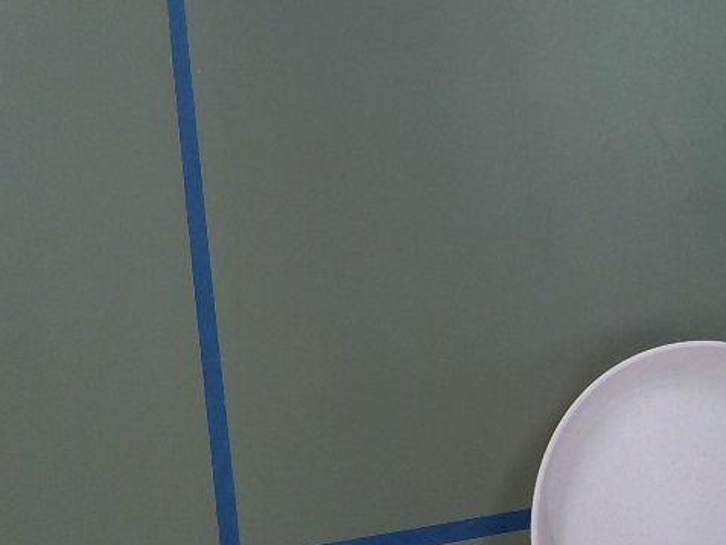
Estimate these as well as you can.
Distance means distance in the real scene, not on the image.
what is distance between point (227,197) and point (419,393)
154 mm
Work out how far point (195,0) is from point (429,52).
145 mm
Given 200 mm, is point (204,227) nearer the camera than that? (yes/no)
no
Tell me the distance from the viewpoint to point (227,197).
404 mm
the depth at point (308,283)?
395 mm
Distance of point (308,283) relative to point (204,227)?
66 mm
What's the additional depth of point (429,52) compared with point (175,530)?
71 mm
